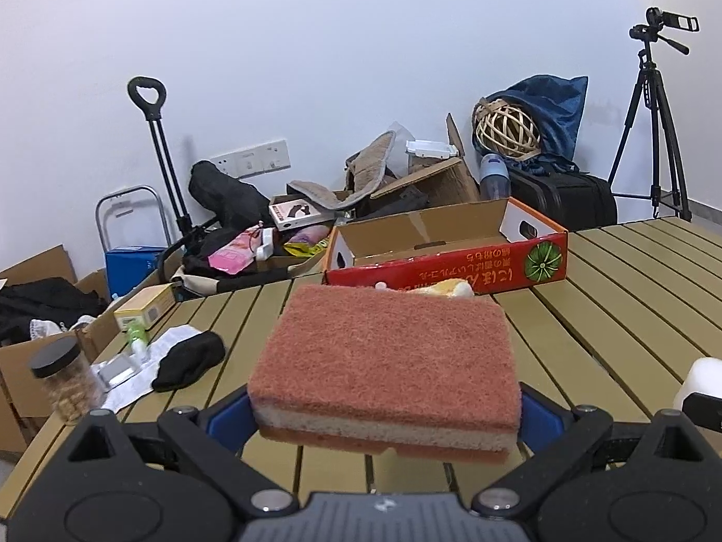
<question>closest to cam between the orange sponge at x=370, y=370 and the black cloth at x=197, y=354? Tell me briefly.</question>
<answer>Going with the orange sponge.</answer>
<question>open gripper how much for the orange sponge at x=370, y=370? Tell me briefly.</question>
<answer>Something like 3.6 inches.</answer>
